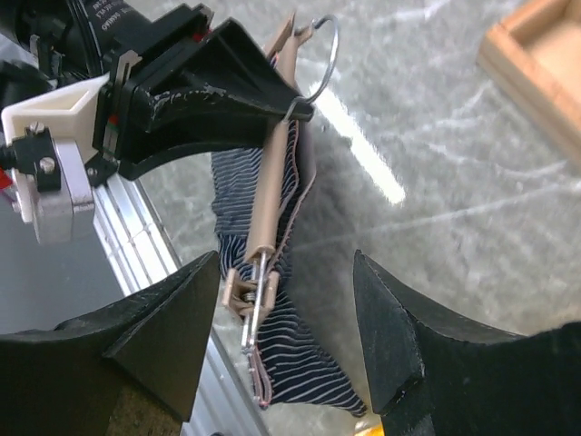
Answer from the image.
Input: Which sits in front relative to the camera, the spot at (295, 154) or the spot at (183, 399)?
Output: spot at (183, 399)
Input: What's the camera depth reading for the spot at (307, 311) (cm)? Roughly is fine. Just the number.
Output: 42
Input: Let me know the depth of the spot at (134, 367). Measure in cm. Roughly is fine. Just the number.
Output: 7
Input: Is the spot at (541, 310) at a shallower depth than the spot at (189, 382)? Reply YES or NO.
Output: NO
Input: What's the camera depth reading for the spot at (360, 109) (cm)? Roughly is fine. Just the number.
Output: 44
